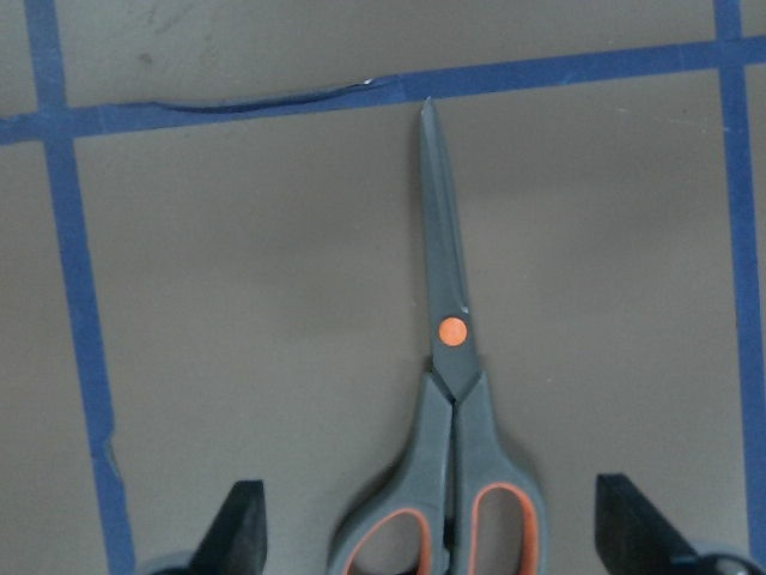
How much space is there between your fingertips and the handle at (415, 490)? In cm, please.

Something like 4.0 centimetres.

